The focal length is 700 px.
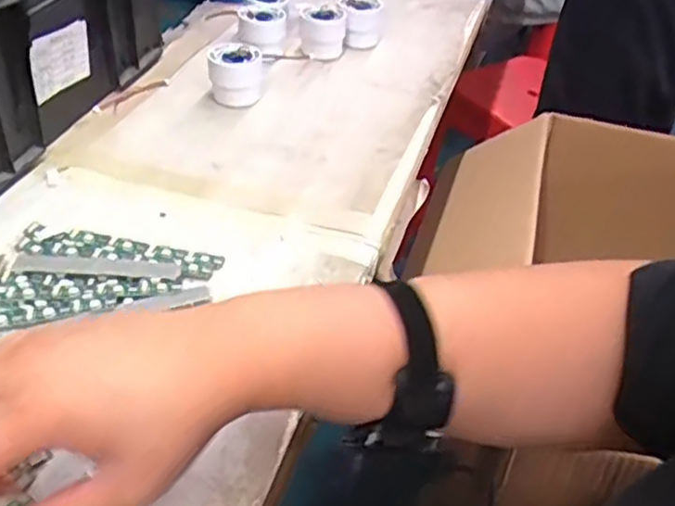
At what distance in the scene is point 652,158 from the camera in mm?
931

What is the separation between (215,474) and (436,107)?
492 mm

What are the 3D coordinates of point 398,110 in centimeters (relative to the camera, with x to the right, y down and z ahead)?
(6.5, -15.2, 74.6)

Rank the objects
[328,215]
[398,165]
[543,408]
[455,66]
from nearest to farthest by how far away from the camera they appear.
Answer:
[543,408], [328,215], [398,165], [455,66]

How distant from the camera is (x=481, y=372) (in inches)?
15.07

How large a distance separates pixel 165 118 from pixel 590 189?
66.7cm

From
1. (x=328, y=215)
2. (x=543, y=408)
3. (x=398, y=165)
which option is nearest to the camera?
(x=543, y=408)

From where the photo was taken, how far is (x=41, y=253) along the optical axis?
0.533m

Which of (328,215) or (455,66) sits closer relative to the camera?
(328,215)

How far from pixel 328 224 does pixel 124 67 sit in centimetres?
31.6

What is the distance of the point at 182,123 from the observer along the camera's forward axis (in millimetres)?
704

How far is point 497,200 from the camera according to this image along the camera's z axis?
1.106m

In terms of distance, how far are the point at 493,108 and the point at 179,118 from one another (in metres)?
0.854

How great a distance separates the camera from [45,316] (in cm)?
48.1

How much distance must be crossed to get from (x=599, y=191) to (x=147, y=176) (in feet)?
2.352

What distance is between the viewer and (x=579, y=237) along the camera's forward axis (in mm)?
1187

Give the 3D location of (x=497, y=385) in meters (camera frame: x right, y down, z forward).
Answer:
(0.089, 0.073, 0.385)

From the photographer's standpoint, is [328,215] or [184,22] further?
[184,22]

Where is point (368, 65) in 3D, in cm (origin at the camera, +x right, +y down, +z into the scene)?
(3.8, -22.8, 85.1)

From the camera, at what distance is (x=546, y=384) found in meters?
0.382

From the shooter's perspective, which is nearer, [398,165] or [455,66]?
[398,165]

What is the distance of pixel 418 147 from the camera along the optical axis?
26.64 inches

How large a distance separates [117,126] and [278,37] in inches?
9.04
